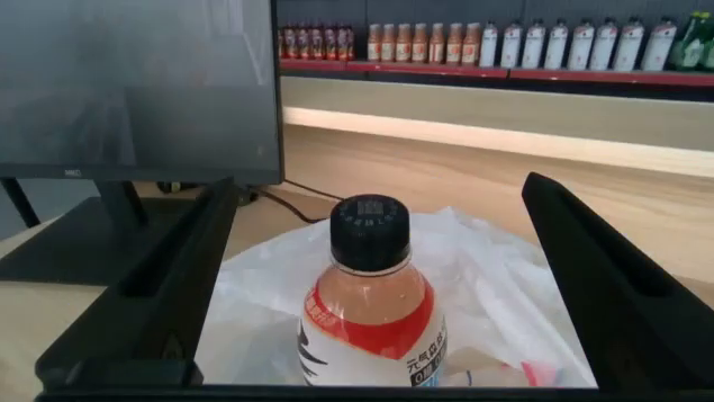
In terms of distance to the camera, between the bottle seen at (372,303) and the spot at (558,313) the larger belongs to the spot at (558,313).
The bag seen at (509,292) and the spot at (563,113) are 19.1 centimetres apart.
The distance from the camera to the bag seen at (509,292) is 22.7 centimetres.
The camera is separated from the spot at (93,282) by 41.4 centimetres.
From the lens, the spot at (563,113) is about 33.0 centimetres away.
